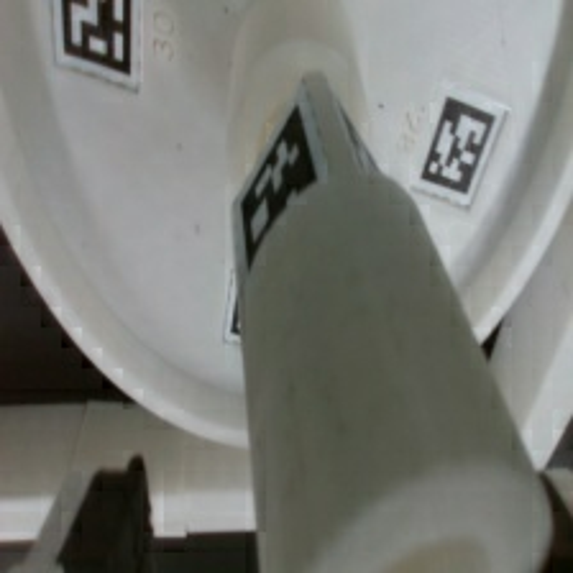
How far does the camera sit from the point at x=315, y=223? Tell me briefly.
Looks like 0.074 metres.
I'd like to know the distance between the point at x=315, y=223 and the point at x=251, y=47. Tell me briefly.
Roughly 0.058 metres.
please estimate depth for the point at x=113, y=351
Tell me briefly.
0.167 metres, roughly.
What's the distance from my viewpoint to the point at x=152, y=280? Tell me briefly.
I'd say 0.165 metres.
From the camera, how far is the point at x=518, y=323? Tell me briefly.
Roughly 0.184 metres.
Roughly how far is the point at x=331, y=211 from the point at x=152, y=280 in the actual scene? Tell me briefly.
My estimate is 0.111 metres.
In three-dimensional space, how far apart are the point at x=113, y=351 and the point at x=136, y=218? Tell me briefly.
Estimated: 0.036 metres.
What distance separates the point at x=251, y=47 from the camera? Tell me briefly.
I'd say 0.119 metres.
